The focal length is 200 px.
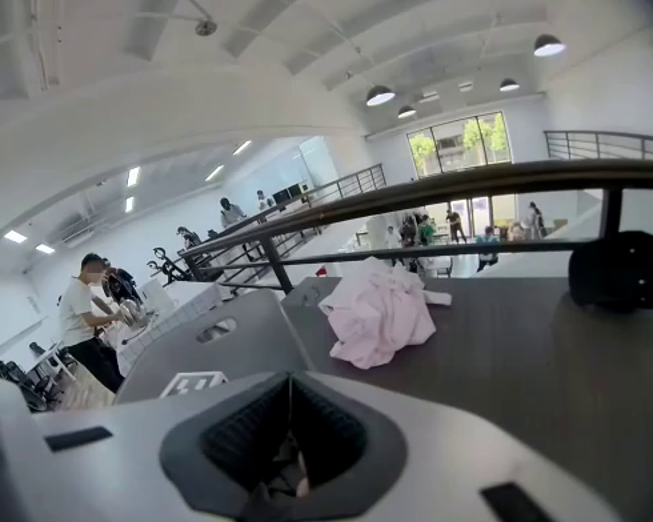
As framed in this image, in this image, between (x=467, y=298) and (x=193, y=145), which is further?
(x=193, y=145)

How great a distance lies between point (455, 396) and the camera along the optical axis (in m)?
0.265

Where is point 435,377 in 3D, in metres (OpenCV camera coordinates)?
(0.198, 0.200, 0.310)

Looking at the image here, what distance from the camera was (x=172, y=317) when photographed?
39.26 inches

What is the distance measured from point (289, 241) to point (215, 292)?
8.452 ft

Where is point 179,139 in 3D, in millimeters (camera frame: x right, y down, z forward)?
(-1661, -1480, 1769)

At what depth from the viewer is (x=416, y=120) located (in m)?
5.450

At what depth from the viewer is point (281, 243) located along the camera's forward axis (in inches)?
131.44

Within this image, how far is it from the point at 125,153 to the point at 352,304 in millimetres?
2540

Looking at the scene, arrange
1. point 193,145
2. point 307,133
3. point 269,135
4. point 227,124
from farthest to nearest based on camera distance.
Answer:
1. point 307,133
2. point 269,135
3. point 227,124
4. point 193,145

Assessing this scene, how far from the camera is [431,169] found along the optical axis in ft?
20.638

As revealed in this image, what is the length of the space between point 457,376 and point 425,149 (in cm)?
751.1

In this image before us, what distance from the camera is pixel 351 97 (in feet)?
16.727

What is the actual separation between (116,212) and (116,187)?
2.480 ft

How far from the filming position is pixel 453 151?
5.629 metres

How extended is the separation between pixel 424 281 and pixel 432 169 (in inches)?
287.55

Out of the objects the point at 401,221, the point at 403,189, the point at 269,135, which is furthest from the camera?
the point at 401,221

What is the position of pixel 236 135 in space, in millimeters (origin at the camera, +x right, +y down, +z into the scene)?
(-1219, -1831, 2425)

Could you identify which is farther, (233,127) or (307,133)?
(307,133)

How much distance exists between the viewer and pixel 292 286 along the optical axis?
117.2cm

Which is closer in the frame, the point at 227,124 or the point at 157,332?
the point at 157,332

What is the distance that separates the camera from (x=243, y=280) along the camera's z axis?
2.792 meters

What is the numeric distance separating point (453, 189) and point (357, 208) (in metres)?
0.313
